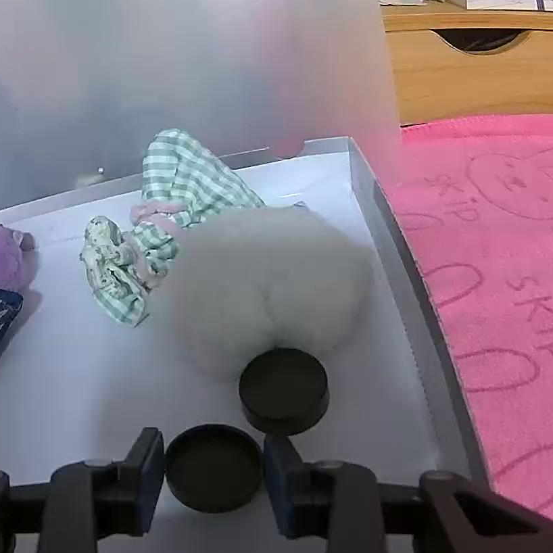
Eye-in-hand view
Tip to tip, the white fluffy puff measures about 9.1 cm.
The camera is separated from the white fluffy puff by 19.2 cm.
